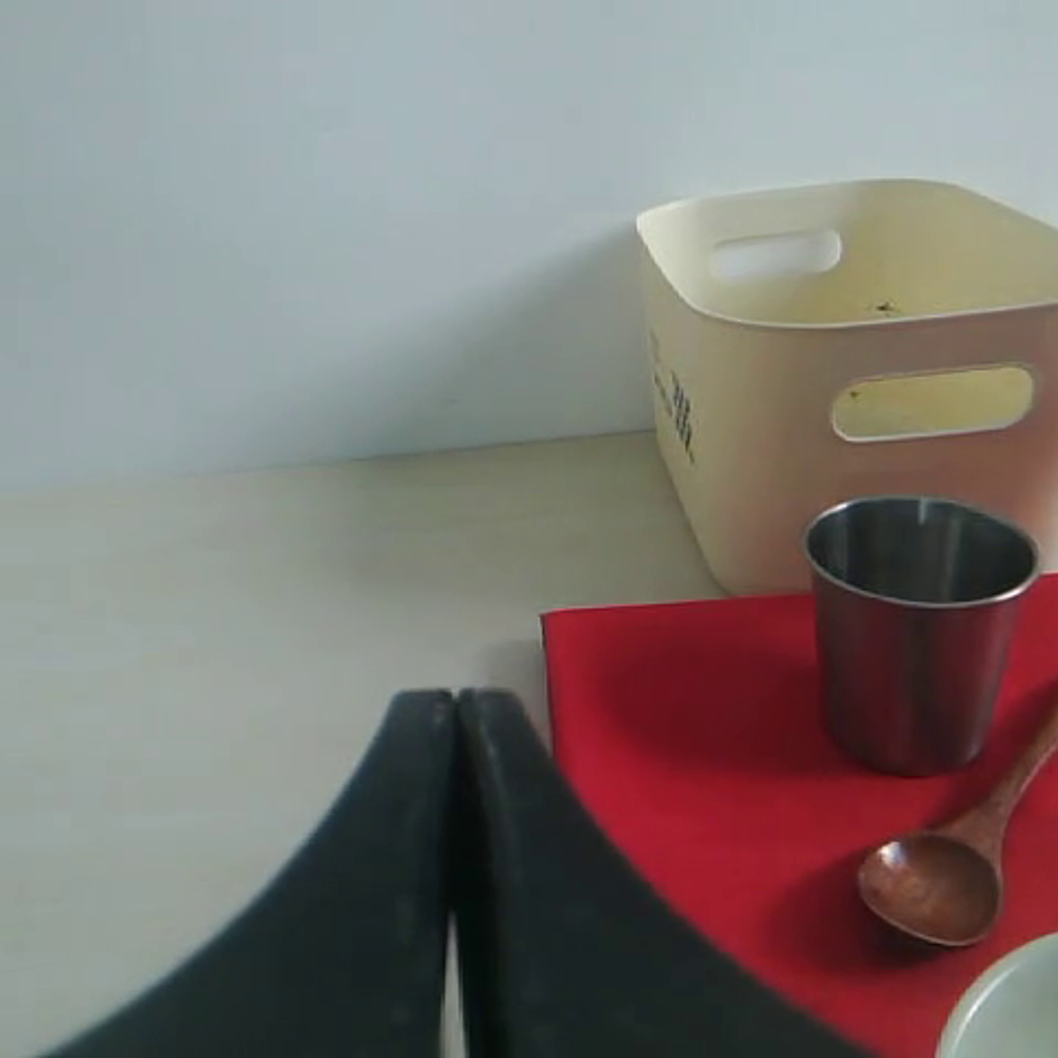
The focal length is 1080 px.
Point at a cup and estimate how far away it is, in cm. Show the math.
Position in the image: (922, 578)
Edges: (922, 499), (922, 774)
Size in the image = 774 − 499 = 275 px
Real size ≈ 9.6 cm
Depth = focal length × real size / size in the image = 1080 × 9.6 / 275 = 37.7 cm
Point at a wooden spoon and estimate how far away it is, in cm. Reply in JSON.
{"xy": [931, 882], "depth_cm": 32.6}
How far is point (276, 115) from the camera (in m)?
0.590
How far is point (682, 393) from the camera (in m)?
0.508
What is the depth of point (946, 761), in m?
0.370
